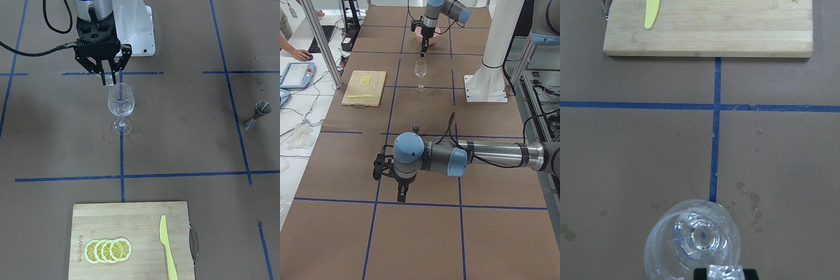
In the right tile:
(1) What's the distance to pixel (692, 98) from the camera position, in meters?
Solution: 0.42 m.
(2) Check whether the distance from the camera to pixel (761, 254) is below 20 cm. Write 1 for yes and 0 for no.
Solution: 0
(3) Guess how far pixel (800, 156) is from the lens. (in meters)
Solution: 0.39 m.
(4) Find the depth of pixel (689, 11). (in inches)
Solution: 17 in.
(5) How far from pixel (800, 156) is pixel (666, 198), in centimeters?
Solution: 20 cm.
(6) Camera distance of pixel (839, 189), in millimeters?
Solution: 371 mm.
